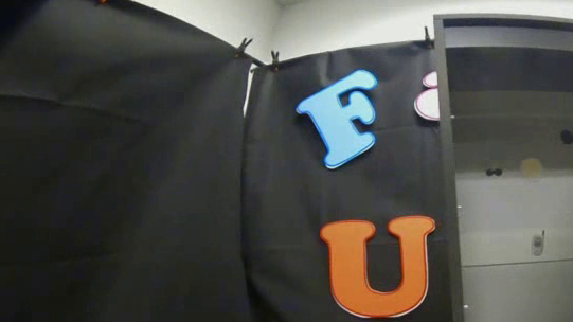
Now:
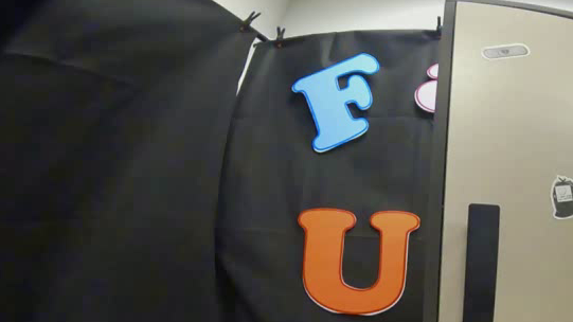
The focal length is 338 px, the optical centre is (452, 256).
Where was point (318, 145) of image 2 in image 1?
[329, 162]
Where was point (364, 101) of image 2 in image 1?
[367, 115]
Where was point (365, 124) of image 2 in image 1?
[372, 137]
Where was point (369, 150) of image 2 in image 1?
[378, 162]
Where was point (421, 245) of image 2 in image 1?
[442, 245]
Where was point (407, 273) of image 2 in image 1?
[429, 273]
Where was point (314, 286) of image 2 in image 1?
[341, 294]
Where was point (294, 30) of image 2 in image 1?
[288, 52]
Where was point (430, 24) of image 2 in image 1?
[418, 35]
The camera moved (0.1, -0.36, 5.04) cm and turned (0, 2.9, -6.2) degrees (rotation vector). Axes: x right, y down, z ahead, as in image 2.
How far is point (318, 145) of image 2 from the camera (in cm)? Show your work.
In image 1: (329, 162)
Lens distortion: too large to triangulate
Depth by eye ≈ 75.7 cm
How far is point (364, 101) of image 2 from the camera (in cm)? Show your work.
In image 1: (367, 115)
Lens distortion: too large to triangulate
Depth by eye ≈ 76.3 cm
